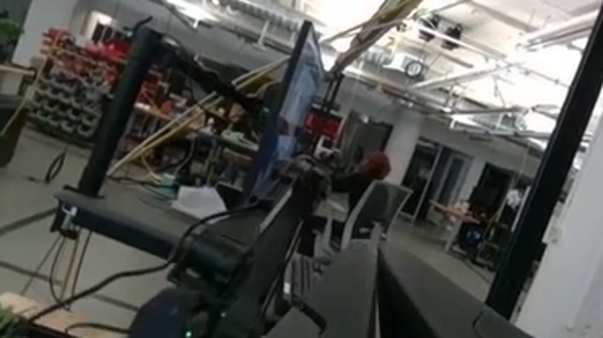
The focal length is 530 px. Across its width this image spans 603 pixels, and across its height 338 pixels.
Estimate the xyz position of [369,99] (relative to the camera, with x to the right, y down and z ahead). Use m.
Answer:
(0.709, -0.711, 5.404)

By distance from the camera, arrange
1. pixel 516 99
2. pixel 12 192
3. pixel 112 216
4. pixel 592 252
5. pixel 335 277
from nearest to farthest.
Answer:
pixel 335 277
pixel 112 216
pixel 592 252
pixel 12 192
pixel 516 99

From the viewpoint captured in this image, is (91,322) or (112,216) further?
(112,216)

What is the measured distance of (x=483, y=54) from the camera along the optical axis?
5064 mm

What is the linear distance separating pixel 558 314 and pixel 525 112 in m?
2.149

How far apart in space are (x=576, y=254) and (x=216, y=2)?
393.0 centimetres

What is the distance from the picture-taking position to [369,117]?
17.740 feet

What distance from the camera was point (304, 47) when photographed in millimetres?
1127

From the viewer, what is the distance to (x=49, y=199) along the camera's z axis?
4.276 m

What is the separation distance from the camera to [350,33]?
193.32 inches

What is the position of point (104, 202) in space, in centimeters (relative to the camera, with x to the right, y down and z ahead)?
(-44.1, 7.5, 120.6)

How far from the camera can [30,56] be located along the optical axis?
5256 millimetres

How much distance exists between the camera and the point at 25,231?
11.685 ft

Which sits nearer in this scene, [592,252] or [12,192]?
[592,252]

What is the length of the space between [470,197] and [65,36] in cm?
431.3

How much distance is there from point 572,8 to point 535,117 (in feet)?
4.022

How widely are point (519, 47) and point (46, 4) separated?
4.582 metres

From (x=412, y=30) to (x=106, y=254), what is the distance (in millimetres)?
3519

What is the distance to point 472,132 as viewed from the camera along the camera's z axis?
209.29 inches

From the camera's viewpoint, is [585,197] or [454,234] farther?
[454,234]

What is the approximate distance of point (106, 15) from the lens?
17.263 ft

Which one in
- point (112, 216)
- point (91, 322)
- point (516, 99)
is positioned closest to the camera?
point (91, 322)

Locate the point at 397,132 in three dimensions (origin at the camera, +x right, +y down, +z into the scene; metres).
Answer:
(0.998, -0.378, 5.421)
